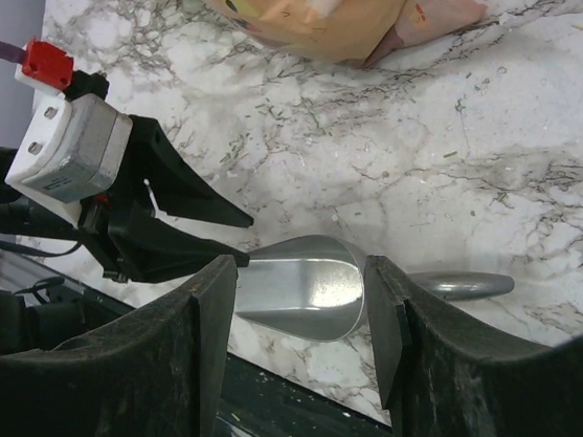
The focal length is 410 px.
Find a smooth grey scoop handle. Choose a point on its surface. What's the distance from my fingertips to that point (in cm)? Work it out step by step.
Where the fingertips would meet: pixel (300, 262), depth ~ 14.9 cm
Smooth grey scoop handle: pixel (450, 287), depth ~ 24.9 cm
Forward = object depth - fingertip depth = 24.9 - 14.9 = 10.0 cm
Right of the fingertips ~ 8.6 cm
Down from the fingertips ~ 2.8 cm
Straight-line distance = sqrt(forward**2 + right**2 + down**2) = sqrt(10.0**2 + 8.6**2 + 2.8**2) = 13.5 cm
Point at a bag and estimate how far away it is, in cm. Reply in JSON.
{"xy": [349, 11], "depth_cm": 25.2}
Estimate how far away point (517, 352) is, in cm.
6.4
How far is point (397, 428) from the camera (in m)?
0.10
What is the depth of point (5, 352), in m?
0.44
